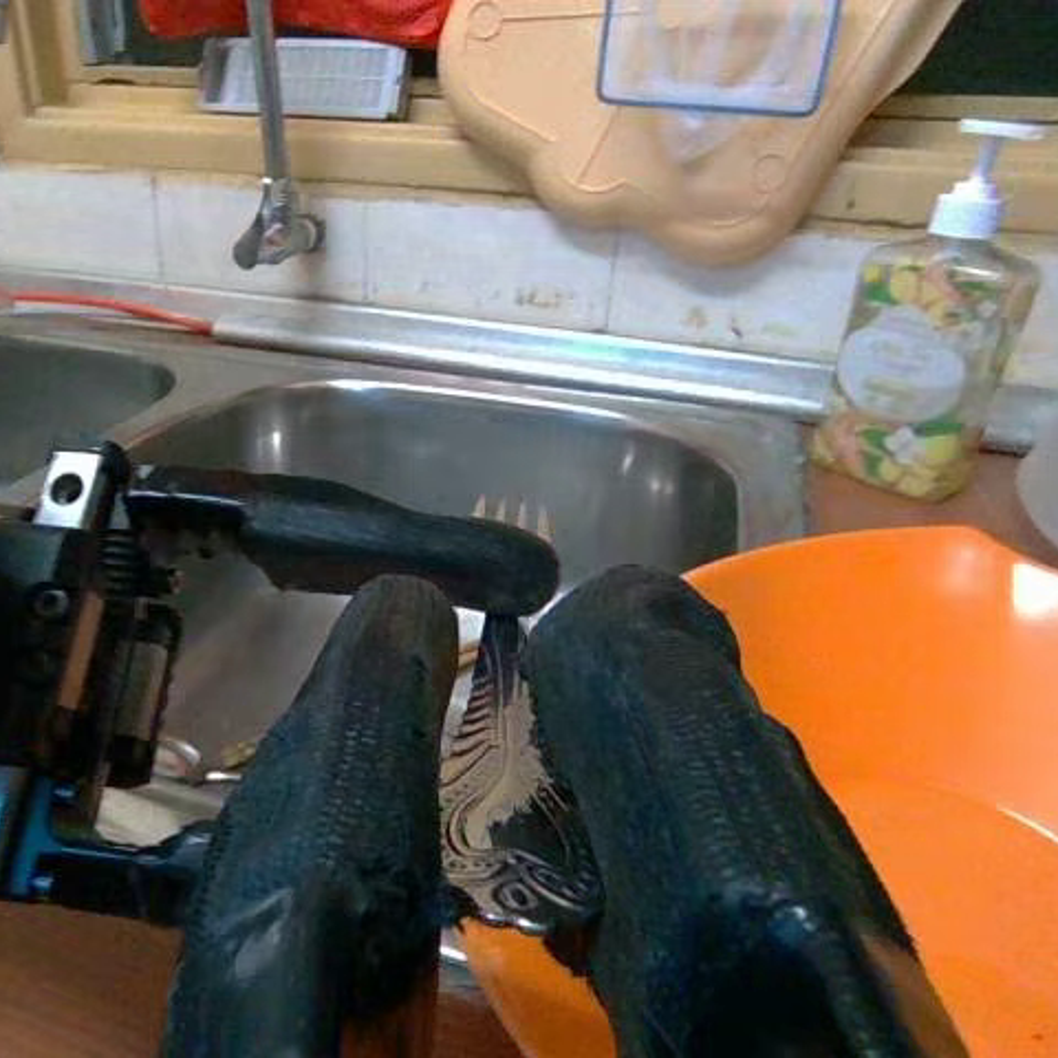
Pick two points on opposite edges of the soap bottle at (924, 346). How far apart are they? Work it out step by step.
Real size ≈ 18.0 cm
Edge pixels: (875, 483), (1005, 125)
Apparent size = √((1005 - 875)² + (483 - 125)²) = 381 px
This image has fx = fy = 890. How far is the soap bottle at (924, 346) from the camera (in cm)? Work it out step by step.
Distance from the camera = focal length · real size / apparent size = 890 · 18.0 / 381 = 42.0 cm
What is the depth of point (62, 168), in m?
0.751
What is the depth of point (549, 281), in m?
0.638
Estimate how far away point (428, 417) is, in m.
0.609
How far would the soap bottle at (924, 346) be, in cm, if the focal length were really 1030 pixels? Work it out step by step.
Distance from the camera = focal length · real size / apparent size = 1030 · 18.0 / 381 = 48.7 cm
